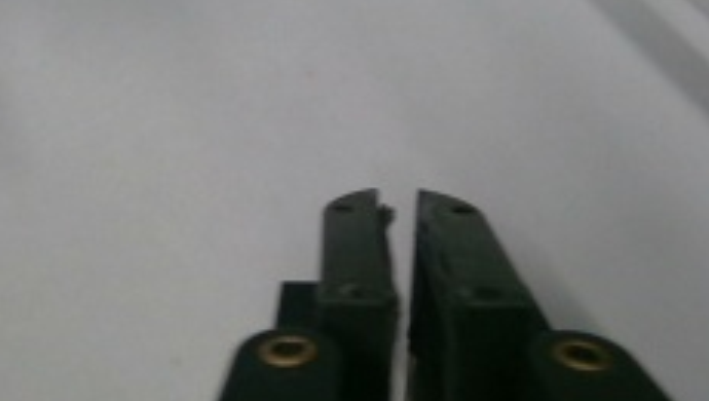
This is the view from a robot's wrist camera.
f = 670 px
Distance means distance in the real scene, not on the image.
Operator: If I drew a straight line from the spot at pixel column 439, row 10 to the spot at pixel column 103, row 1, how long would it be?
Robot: 3.4 inches
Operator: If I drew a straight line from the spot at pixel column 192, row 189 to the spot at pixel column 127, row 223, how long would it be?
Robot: 0.6 inches
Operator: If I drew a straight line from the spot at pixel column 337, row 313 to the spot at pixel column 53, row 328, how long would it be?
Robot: 3.4 inches
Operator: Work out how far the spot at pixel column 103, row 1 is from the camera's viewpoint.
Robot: 6.7 inches
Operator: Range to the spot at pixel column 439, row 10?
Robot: 6.1 inches
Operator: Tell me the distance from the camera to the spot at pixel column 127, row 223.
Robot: 5.6 inches
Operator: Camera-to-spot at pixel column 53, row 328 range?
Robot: 5.3 inches
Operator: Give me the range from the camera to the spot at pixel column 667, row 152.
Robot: 5.3 inches
